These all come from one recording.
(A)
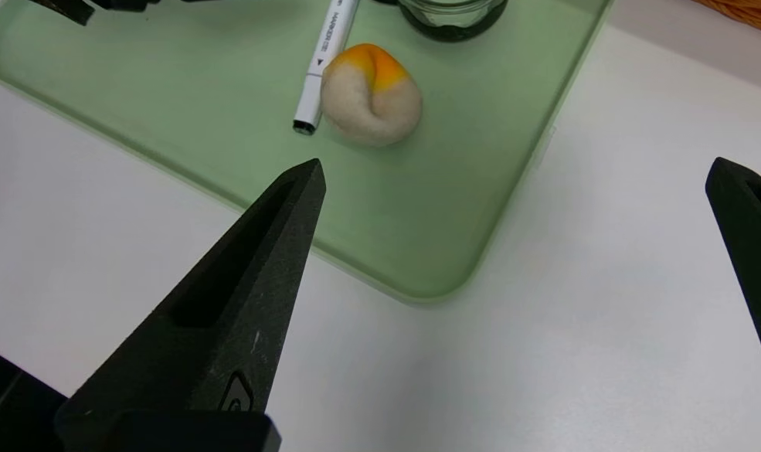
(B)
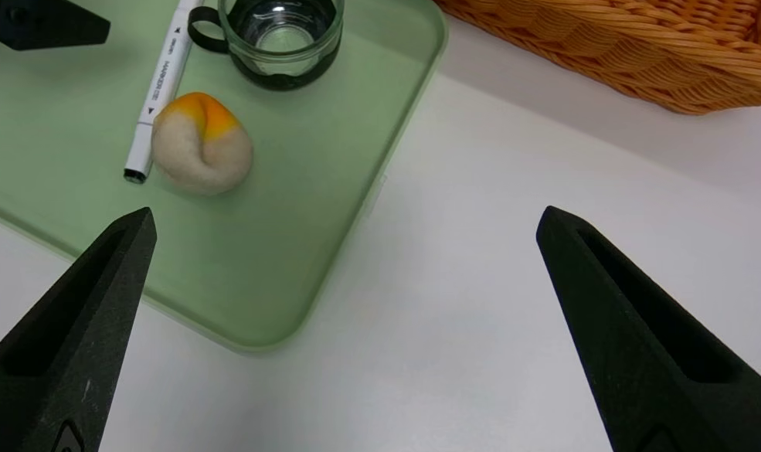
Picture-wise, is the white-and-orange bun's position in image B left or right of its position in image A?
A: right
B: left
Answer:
B
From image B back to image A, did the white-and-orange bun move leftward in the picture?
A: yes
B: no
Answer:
B
